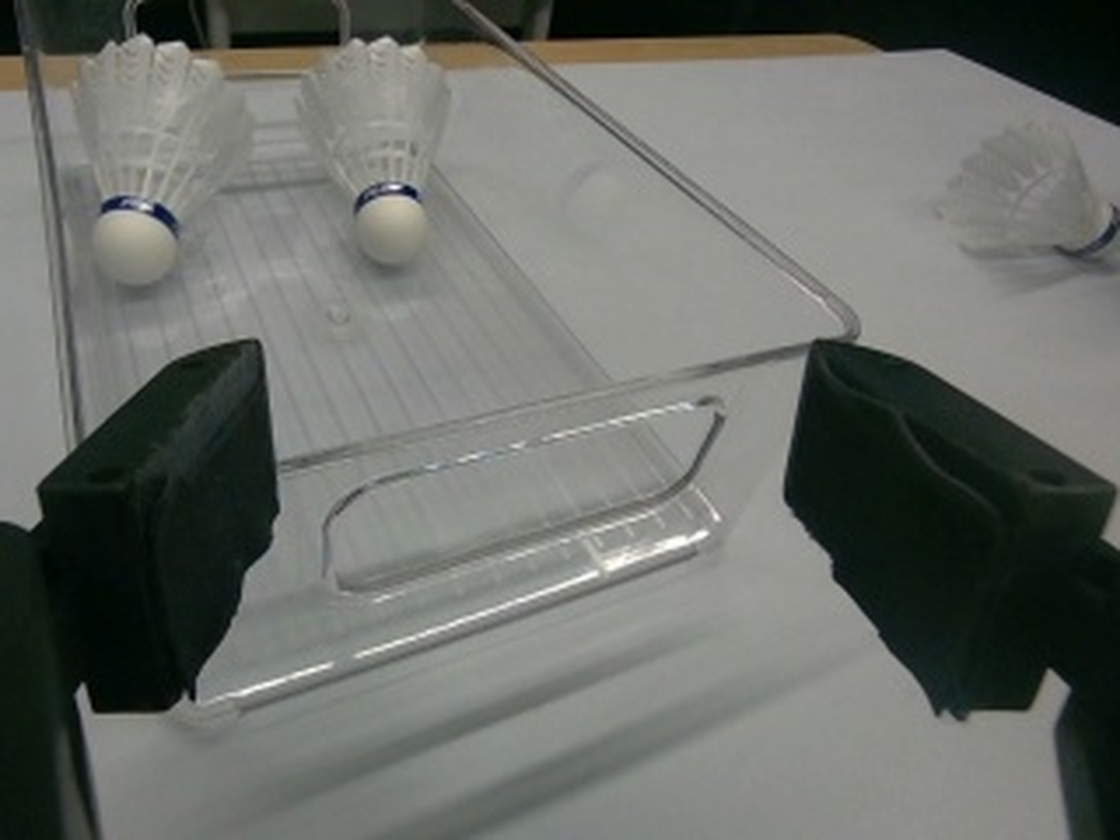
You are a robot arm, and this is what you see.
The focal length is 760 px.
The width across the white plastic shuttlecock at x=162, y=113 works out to 2.2 inches.
